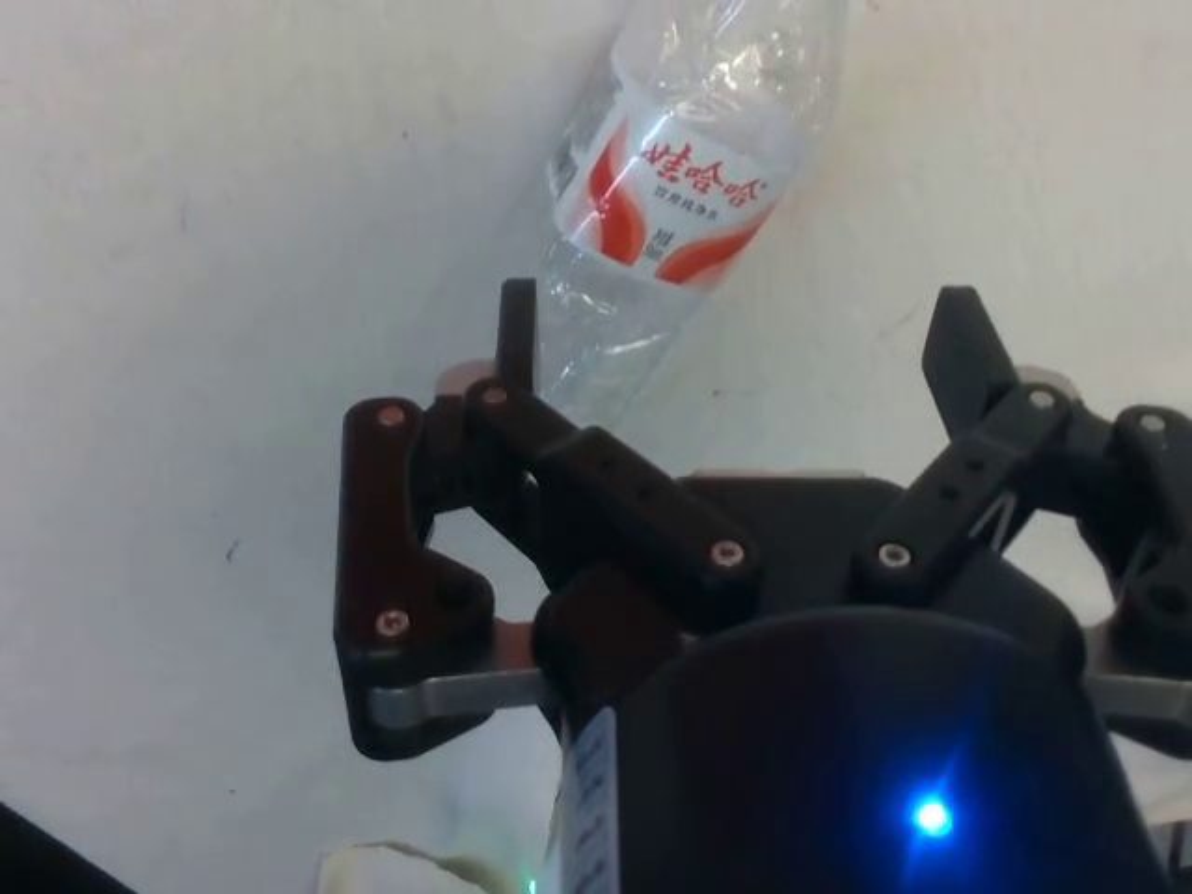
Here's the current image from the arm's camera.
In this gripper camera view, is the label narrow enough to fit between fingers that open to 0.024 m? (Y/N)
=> N
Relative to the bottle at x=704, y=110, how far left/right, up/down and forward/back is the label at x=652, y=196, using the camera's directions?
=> 0.013 m left, then 0.020 m down, then 0.013 m forward
